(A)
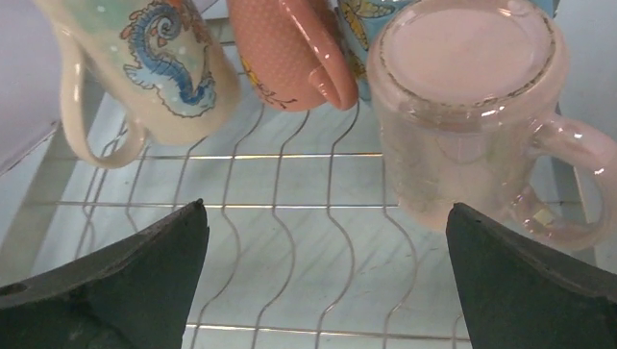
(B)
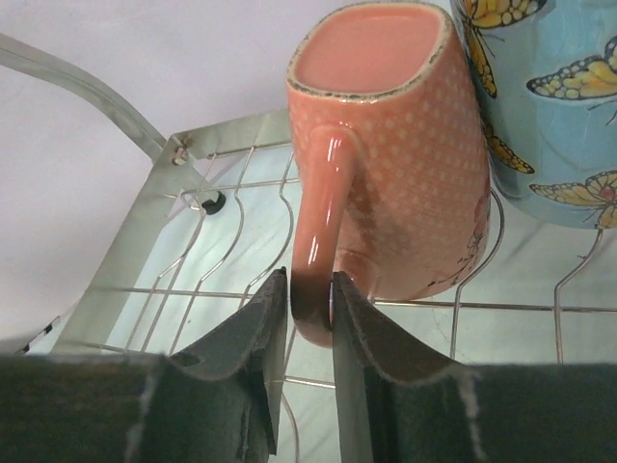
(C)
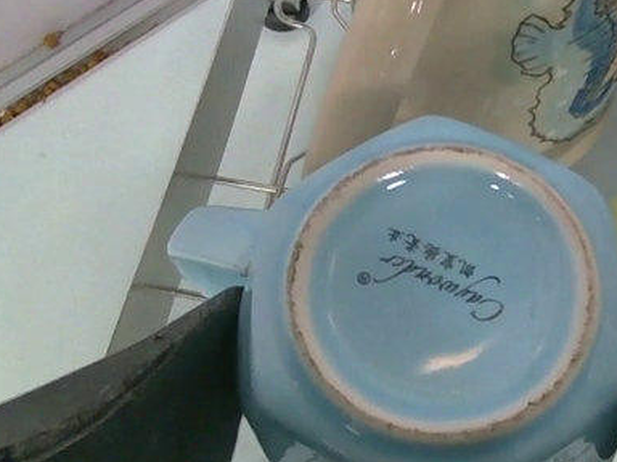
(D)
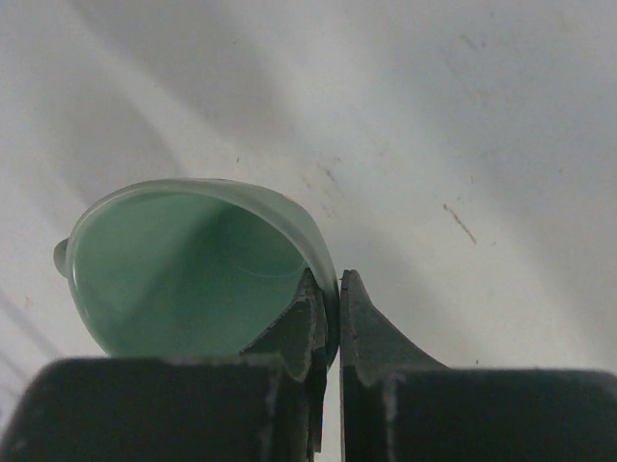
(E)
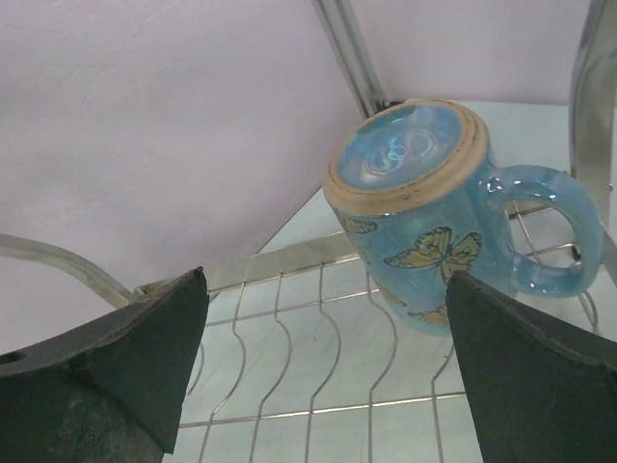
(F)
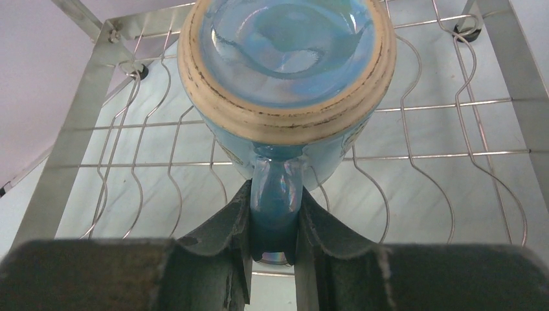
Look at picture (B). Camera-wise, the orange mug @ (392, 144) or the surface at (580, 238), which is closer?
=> the orange mug @ (392, 144)
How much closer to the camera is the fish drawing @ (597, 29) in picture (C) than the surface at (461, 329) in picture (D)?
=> 7.2 cm
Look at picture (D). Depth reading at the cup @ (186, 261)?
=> roughly 17.6 cm
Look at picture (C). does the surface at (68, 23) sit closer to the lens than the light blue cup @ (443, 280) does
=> no
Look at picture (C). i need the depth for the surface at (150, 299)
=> roughly 22.4 cm
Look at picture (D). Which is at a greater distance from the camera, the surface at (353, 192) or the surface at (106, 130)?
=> the surface at (106, 130)
